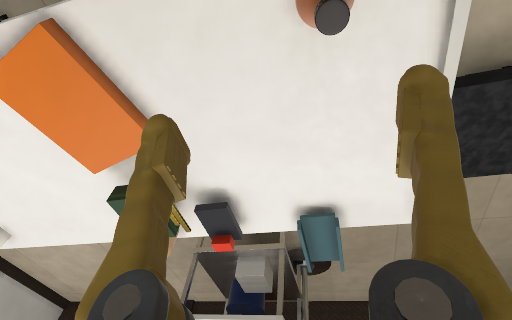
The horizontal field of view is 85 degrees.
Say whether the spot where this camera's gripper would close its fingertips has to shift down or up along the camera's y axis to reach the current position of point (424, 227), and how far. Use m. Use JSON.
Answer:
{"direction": "down", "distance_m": 0.036}

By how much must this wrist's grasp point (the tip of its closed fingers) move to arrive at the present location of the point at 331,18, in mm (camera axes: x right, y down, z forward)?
(58, -111, 124)

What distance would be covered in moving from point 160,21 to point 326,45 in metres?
0.282

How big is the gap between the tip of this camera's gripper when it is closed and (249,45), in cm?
38.9

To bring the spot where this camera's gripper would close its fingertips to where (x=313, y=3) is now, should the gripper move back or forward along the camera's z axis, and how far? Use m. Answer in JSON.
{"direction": "forward", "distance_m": 0.153}

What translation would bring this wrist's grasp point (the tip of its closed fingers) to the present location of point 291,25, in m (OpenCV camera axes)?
(0.046, -0.198, 0.317)

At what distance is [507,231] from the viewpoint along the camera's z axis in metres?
1.838

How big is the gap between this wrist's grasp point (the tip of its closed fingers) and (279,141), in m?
0.476

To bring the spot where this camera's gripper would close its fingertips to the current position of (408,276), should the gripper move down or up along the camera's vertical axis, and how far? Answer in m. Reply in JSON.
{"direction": "down", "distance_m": 0.043}

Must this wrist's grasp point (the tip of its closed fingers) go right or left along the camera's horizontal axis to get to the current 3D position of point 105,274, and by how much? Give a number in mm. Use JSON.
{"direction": "left", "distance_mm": 53}

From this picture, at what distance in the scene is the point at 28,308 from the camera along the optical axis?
10.265 ft

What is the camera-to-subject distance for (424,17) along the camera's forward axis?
424mm

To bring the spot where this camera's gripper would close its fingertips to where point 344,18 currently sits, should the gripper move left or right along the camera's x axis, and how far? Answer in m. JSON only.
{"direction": "right", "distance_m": 0.070}

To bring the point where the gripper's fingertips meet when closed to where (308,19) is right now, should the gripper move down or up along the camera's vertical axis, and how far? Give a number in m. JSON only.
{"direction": "up", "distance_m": 0.139}

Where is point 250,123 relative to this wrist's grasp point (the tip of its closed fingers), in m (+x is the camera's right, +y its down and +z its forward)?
(-0.023, -0.056, 0.451)

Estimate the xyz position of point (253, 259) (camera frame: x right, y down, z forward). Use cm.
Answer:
(-1.5, 61.3, 171.1)

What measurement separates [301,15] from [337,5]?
0.082 metres

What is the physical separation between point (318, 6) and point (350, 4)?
0.070 m

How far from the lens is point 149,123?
0.428 ft

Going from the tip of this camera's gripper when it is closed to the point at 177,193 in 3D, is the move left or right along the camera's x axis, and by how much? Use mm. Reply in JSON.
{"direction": "left", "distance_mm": 45}
